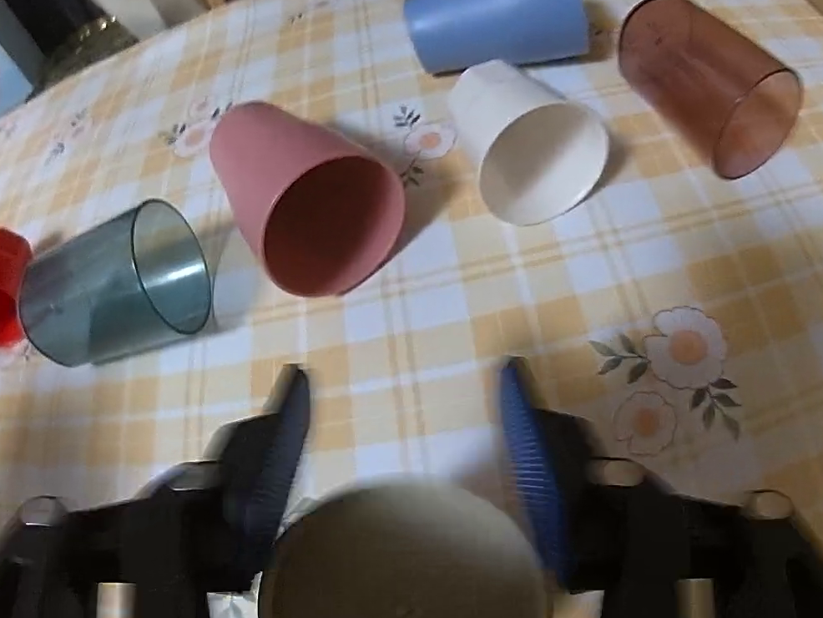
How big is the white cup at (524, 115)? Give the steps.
True size ≈ 8.1 cm
Edge pixels: (501, 60), (565, 212)
Apparent size = √((565 − 501)² + (212 − 60)²) = 165 px
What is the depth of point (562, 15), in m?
0.263
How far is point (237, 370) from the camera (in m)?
0.238
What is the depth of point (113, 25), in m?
0.638
